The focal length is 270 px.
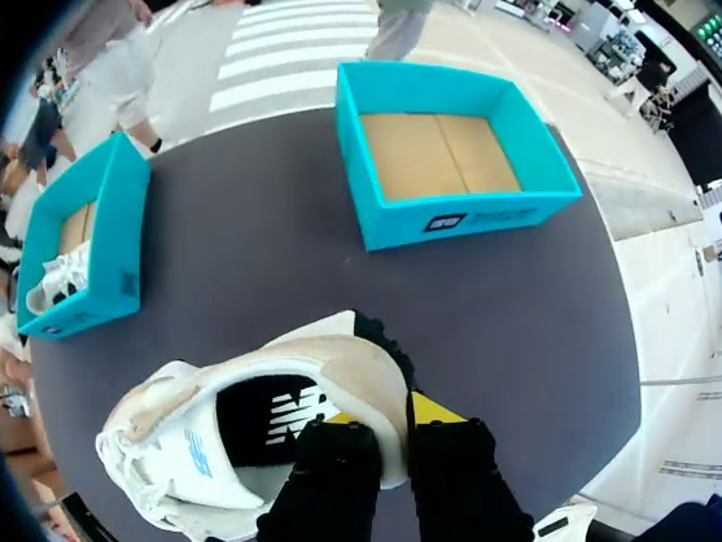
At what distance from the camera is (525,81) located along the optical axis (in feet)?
6.399

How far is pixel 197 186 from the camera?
1.398 feet

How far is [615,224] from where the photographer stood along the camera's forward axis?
1.608 m

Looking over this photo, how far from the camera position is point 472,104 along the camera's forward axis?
49.2 centimetres

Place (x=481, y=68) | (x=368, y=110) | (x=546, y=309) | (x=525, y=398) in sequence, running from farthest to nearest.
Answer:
(x=481, y=68) > (x=368, y=110) > (x=546, y=309) > (x=525, y=398)

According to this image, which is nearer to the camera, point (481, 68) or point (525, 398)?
point (525, 398)

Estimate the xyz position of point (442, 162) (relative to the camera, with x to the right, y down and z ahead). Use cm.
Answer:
(15.1, -21.3, 48.3)

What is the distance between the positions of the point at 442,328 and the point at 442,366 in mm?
59

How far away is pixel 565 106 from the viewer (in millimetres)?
1962

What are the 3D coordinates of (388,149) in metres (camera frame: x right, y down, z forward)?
(0.045, -0.228, 0.477)

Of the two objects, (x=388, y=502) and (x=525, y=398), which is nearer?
(x=388, y=502)

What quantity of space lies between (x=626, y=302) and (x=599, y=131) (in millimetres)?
3128

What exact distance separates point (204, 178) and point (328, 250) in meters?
0.287

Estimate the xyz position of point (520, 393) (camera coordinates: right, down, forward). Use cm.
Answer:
(27.4, 21.2, 38.2)

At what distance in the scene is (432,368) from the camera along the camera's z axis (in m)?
0.382

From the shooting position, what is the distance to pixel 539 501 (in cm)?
31.4

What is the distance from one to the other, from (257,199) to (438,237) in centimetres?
31.0

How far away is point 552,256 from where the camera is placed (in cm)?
46.5

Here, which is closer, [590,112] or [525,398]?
[525,398]

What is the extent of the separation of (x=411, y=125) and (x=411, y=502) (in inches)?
27.46

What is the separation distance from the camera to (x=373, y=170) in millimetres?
300

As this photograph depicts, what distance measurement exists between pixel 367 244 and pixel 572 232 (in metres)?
0.484

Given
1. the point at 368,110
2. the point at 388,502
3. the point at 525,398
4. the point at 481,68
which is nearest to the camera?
the point at 388,502
